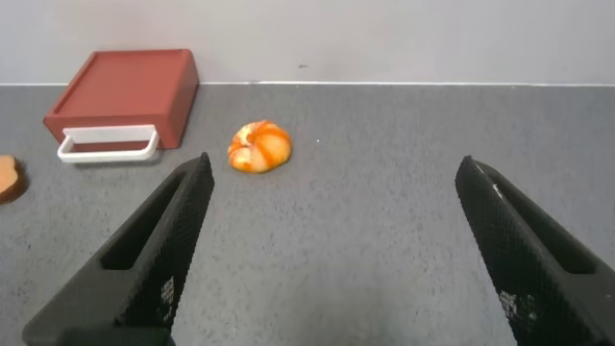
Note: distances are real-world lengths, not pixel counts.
The distance of point [43, 266] from point [25, 180] is about 19 cm.
The distance of point [95, 68] from point [190, 124] is about 21 cm.
The distance of point [141, 218] from point [469, 316] is about 42 cm.
The photo places point [25, 180] at a depth of 55 cm.
The camera sees point [190, 124] at a depth of 65 cm.
Relative to the camera, point [141, 218] sits at a depth of 9 cm.
The distance between the lens and point [43, 266] is 45 cm.
Point [95, 68] and point [469, 316] differ in depth, and the closer of them is point [469, 316].
